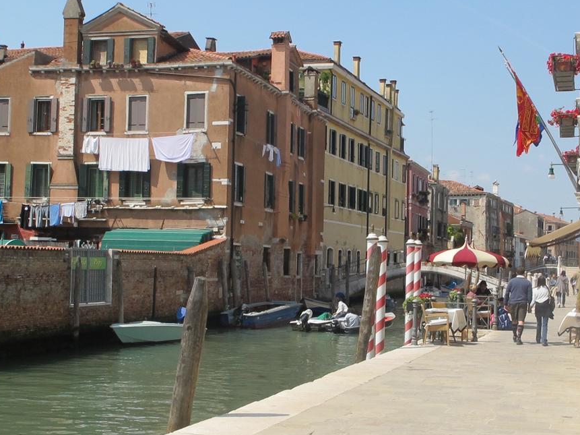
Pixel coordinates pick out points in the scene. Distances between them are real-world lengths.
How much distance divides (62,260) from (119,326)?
7.59 ft

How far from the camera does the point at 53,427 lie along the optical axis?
1124cm

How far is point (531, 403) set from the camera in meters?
9.08

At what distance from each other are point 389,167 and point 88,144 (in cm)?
2503

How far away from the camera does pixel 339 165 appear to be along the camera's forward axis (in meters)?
43.4

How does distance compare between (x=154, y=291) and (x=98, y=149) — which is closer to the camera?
(x=154, y=291)

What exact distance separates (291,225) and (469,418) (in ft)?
94.6

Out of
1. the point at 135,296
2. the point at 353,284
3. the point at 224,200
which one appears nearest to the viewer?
the point at 135,296

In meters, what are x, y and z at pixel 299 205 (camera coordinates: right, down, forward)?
(0.40, -0.52, 37.82)

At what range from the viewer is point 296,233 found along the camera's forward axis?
123 ft

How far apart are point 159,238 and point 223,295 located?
2.93 metres

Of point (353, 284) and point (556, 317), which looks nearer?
point (556, 317)

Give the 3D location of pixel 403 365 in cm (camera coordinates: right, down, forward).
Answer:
(161, 208, 1243)

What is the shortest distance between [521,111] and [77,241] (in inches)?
716

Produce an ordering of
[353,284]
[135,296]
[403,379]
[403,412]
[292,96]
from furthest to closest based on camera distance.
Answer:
1. [353,284]
2. [292,96]
3. [135,296]
4. [403,379]
5. [403,412]

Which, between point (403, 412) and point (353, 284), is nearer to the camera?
point (403, 412)

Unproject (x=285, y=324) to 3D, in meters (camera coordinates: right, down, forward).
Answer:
(-0.17, 3.75, 31.04)

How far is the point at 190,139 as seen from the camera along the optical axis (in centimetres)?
3050

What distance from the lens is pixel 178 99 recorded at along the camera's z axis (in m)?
30.9

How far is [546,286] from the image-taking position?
1660 centimetres

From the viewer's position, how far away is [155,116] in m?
31.1

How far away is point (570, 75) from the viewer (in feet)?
43.0

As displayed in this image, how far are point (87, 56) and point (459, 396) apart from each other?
25.3 m
